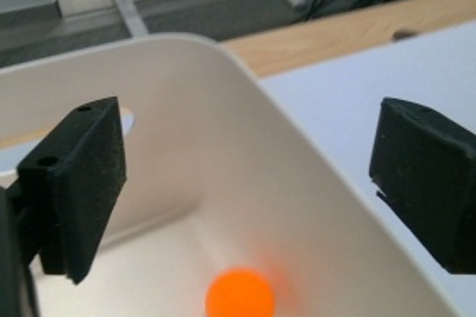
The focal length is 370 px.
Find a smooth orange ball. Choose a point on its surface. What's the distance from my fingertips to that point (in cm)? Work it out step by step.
Where the fingertips would meet: pixel (241, 138), depth ≈ 10.8 cm
Smooth orange ball: pixel (241, 297), depth ≈ 22.8 cm
Forward = object depth - fingertip depth = 22.8 - 10.8 = 12.0 cm
Right of the fingertips ≈ 0.6 cm
Down from the fingertips ≈ 9.4 cm
Total distance = sqrt(forward^2 + right^2 + down^2) = sqrt(12.0^2 + 0.6^2 + 9.4^2) = 15.3 cm
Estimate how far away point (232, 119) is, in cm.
19.5
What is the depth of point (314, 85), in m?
0.388
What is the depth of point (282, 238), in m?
0.195
